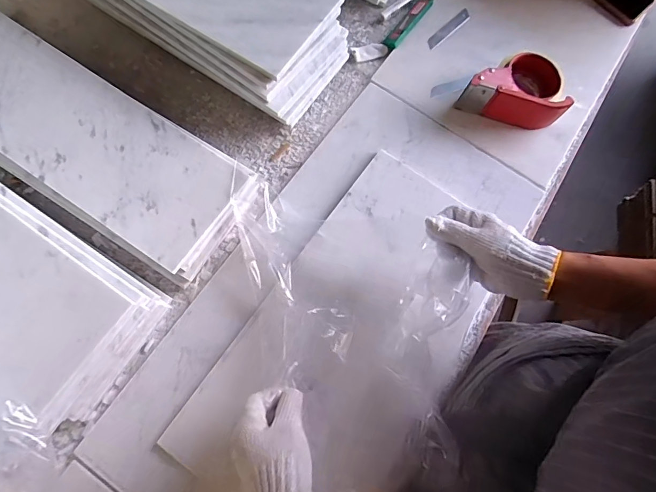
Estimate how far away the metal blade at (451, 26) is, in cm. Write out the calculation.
Opposite edges: (428, 46), (468, 12)
True size: about 8.3 cm
Apparent size = sqrt((468 - 428)^2 + (46 - 12)^2) = 52 px
Focal length: about 410 px
Depth = focal length * true size / apparent size = 410 * 8.3 / 52 = 65.4 cm
